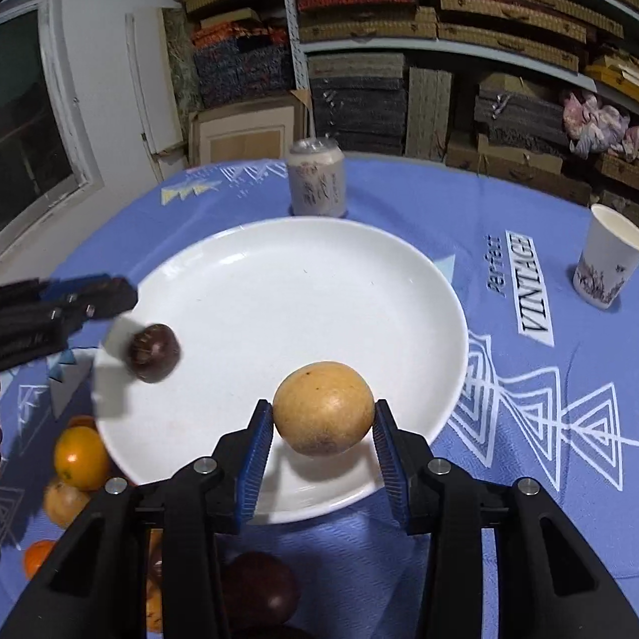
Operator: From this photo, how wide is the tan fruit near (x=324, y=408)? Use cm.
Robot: Just about 3.9 cm.
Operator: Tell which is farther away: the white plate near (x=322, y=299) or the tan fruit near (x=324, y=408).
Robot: The white plate, by depth.
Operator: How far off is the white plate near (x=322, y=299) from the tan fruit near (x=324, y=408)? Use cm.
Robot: Somewhere around 14.6 cm.
